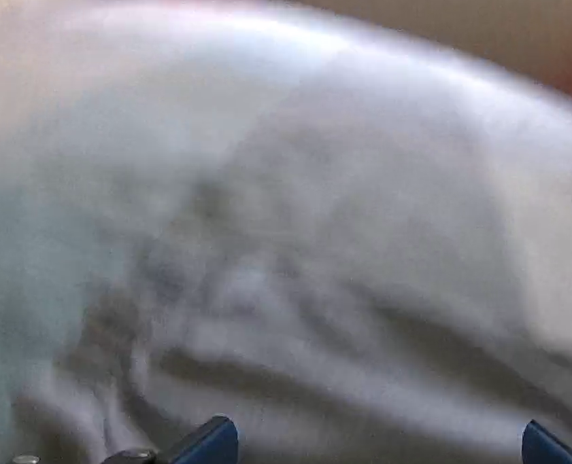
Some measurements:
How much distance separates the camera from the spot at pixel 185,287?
About 0.248 m
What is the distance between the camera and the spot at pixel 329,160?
About 0.414 m
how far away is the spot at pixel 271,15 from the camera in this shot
About 1.129 m
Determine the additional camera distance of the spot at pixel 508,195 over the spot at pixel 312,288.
About 0.186 m
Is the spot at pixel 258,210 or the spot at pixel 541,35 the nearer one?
The spot at pixel 258,210
